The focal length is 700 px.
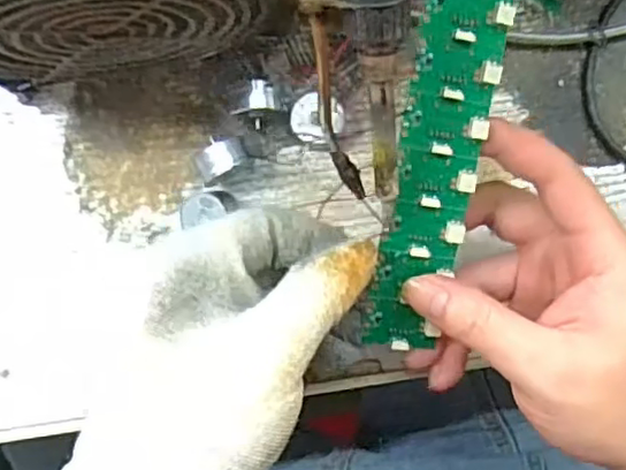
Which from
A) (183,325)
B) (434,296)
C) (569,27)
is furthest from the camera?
(569,27)

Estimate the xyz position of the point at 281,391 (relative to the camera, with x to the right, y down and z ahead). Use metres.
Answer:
(-0.009, 0.050, 0.226)

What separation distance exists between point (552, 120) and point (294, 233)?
14.7cm

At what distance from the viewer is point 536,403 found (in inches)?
9.42

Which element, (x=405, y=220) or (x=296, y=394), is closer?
(x=296, y=394)

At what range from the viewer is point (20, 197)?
0.333m

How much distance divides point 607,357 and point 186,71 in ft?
0.707

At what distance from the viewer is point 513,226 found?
0.272 metres

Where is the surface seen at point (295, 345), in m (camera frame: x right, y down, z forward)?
(-0.005, 0.035, 0.227)

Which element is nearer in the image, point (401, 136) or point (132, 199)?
point (401, 136)

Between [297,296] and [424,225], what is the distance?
5.9 centimetres

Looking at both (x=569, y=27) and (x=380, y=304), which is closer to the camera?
(x=380, y=304)

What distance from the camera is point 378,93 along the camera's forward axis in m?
0.223

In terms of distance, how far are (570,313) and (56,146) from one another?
232 millimetres

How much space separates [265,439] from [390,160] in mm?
99

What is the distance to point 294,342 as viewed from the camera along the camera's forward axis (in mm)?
227

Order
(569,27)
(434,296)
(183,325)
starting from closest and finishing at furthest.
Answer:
1. (183,325)
2. (434,296)
3. (569,27)

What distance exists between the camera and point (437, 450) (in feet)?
1.471

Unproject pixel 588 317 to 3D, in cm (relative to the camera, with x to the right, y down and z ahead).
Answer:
(9.9, 3.0, 24.0)

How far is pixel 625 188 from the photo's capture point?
32.2 centimetres

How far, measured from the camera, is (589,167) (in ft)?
1.061

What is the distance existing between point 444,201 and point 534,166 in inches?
1.39

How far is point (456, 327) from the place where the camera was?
0.823 ft
